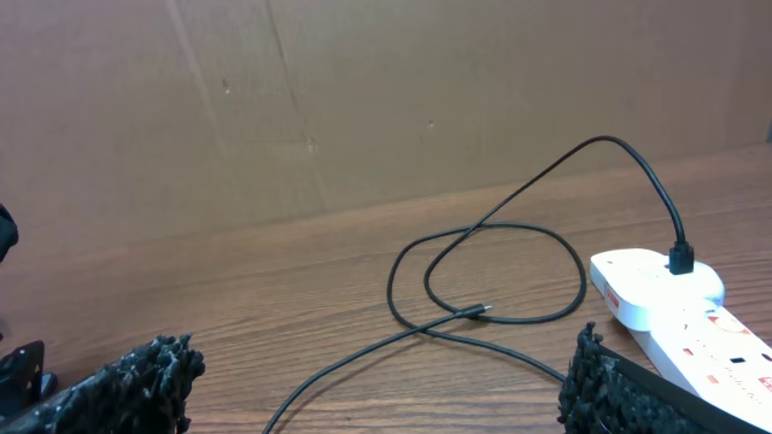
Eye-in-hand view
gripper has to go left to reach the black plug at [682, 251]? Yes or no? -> No
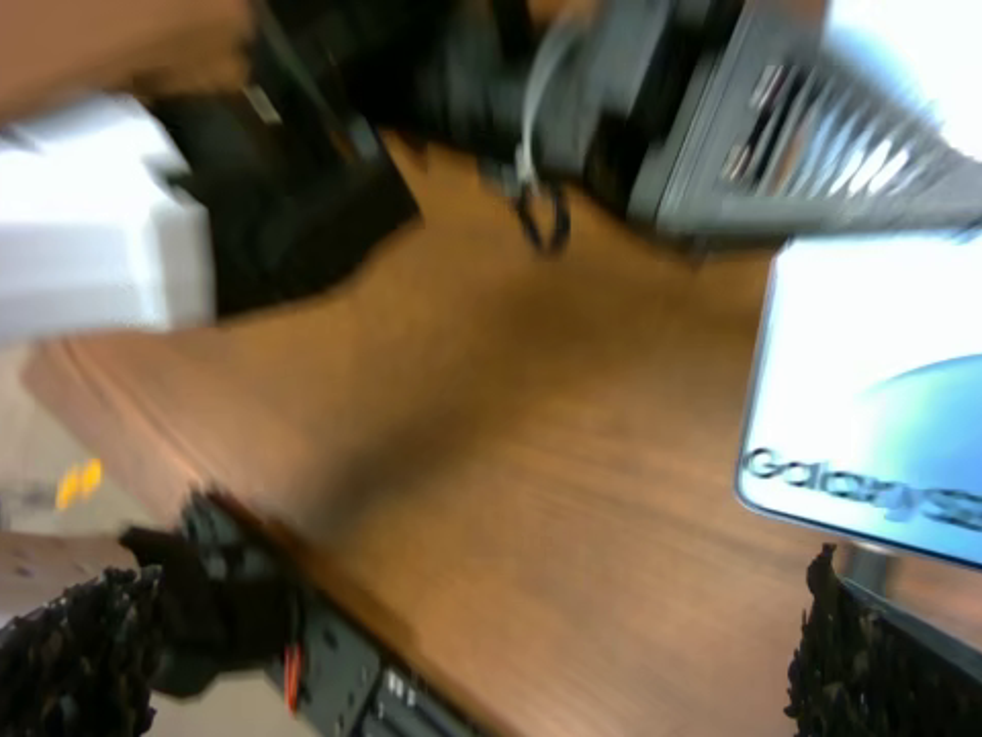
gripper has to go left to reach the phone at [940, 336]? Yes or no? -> No
